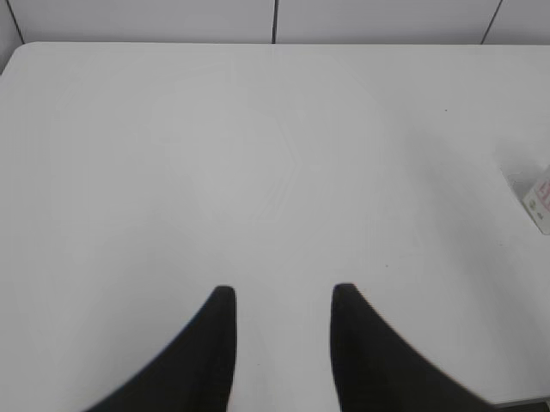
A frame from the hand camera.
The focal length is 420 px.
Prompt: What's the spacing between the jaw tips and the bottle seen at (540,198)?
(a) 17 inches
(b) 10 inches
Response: (a) 17 inches

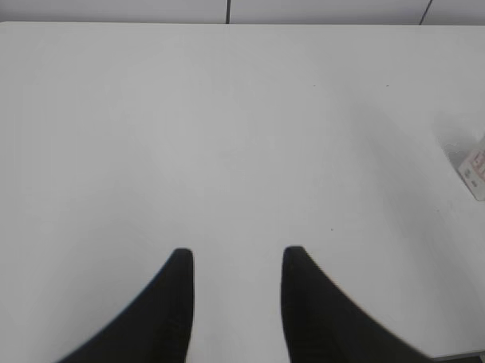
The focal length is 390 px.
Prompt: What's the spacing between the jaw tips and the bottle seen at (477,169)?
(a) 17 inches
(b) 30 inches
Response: (a) 17 inches

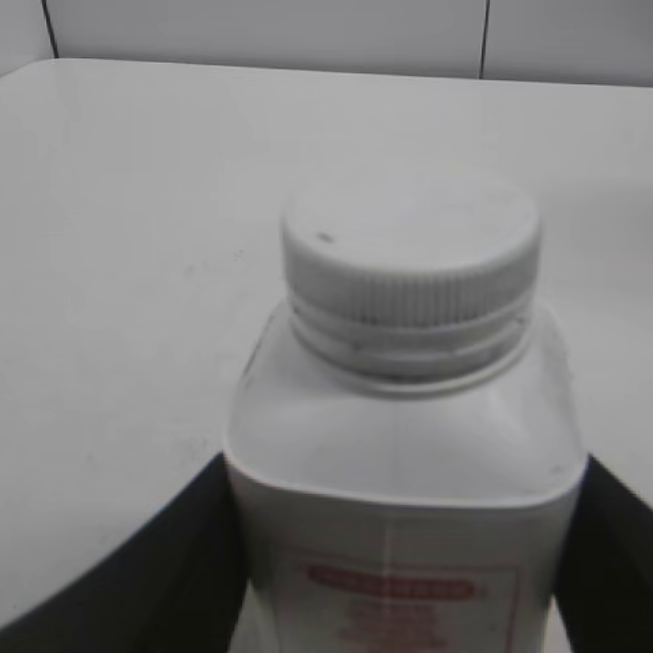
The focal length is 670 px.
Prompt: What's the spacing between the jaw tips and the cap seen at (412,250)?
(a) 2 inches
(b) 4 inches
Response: (a) 2 inches

